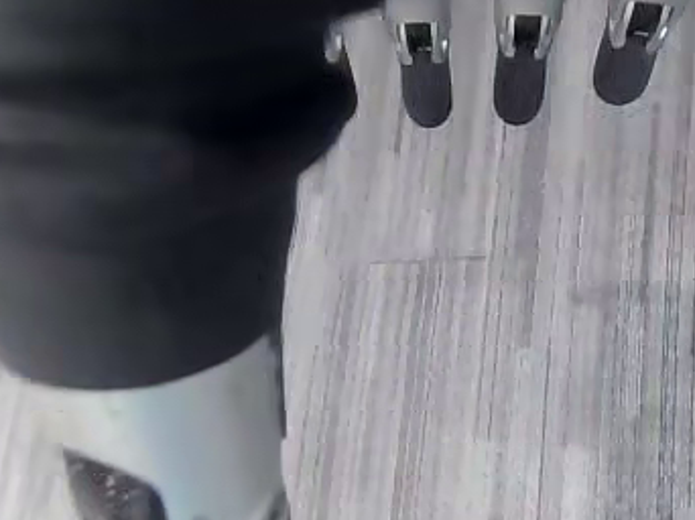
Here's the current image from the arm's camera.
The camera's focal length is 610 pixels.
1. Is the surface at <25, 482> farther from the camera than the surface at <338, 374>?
yes
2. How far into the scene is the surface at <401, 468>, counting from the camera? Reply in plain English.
The estimated depth of the surface at <401, 468> from the camera is 722 mm.
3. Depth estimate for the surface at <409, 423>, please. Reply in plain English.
The estimated depth of the surface at <409, 423> from the camera is 731 mm.
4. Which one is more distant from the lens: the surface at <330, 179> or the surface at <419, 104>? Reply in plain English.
As for the surface at <330, 179> and the surface at <419, 104>, the farther away is the surface at <330, 179>.
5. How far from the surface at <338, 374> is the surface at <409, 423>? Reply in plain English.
The segment joining the surface at <409, 423> and the surface at <338, 374> has a length of 135 mm.
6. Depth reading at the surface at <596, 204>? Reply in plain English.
Judging by eye, the surface at <596, 204> is 654 mm from the camera.
